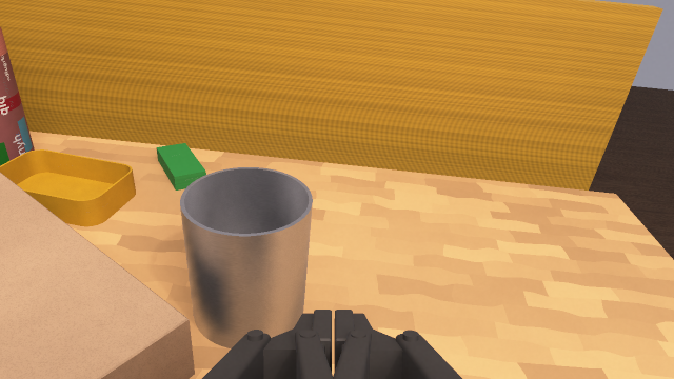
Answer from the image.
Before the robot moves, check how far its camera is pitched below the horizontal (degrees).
30°.
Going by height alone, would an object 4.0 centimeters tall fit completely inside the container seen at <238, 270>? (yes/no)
Yes.
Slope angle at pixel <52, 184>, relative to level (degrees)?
0°.
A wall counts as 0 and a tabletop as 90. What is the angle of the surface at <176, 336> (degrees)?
0°.
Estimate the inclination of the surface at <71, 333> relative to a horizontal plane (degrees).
0°.
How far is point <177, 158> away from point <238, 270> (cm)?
24.6 centimeters.
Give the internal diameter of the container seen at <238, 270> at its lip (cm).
7.2 centimeters.
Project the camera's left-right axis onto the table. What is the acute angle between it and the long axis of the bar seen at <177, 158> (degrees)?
58°.
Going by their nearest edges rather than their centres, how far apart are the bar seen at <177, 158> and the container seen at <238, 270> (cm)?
13.3 centimeters.
